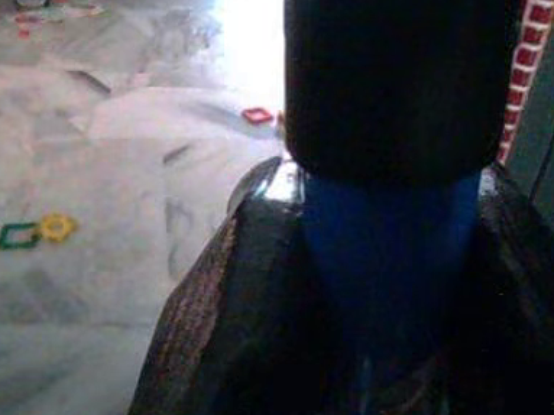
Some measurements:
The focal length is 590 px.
* **deeper object, the spot at pixel 517,252 vs the spot at pixel 156,265:** The spot at pixel 156,265
* **deeper object, the spot at pixel 326,268 vs the spot at pixel 7,219:** The spot at pixel 7,219
* **deeper object, the spot at pixel 275,262 vs the spot at pixel 13,255:** The spot at pixel 13,255
* **range to the spot at pixel 398,370:** 0.073 m
* **range the spot at pixel 517,252 to the spot at pixel 275,262:** 0.027 m
* **distance between the spot at pixel 7,219 and the spot at pixel 156,265:** 0.350 m
* **3D dist the spot at pixel 326,268 to the spot at pixel 13,255:** 1.269 m
